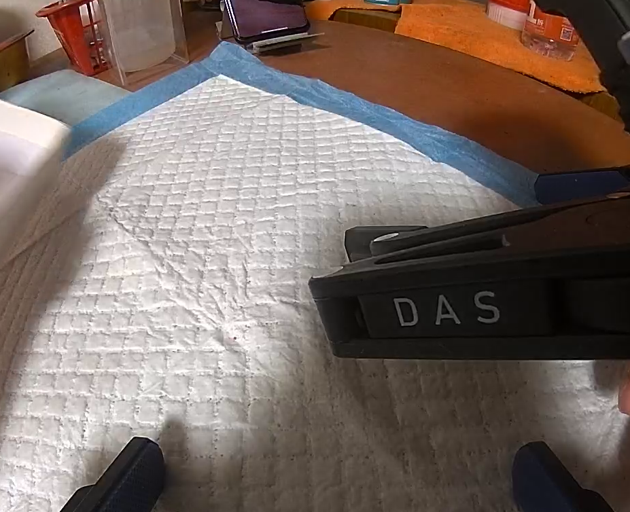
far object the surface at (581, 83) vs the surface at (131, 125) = The surface at (581, 83).
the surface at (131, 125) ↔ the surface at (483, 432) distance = 28 cm.
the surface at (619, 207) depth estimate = 6 cm.
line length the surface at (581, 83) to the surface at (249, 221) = 35 cm.
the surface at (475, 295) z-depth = 7 cm.
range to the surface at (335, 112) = 25 cm.
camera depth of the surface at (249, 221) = 18 cm.
